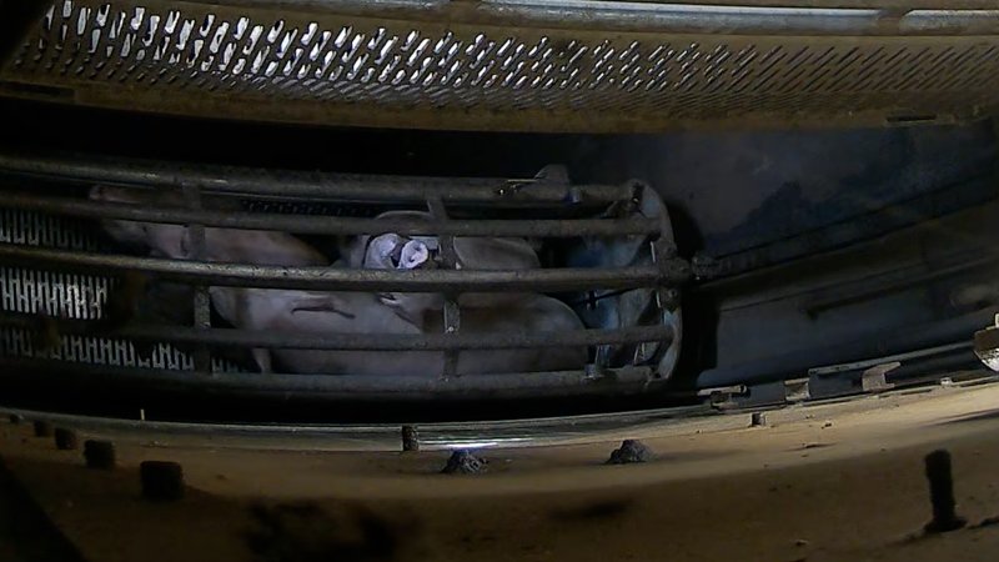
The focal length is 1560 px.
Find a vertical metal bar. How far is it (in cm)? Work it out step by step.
Position in the image: (200, 290)
Edges: (192, 185), (205, 370)
Span in pixels = sqrt((205 - 192)^2 + (370 - 185)^2) = 185 px
Actual span: about 48.1 cm
Depth = focal length * actual span / span in pixels = 1560 * 48.1 / 185 = 405.6 cm
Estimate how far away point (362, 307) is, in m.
4.341
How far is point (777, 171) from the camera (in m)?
4.577
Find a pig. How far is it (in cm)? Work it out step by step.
Position in the image: (390, 321)
Edges: (217, 310), (585, 351)
Span in pixels = sqrt((585 - 217)^2 + (351 - 310)^2) = 370 px
Actual span: about 102.8 cm
Depth = focal length * actual span / span in pixels = 1560 * 102.8 / 370 = 433.4 cm
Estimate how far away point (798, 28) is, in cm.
316.3
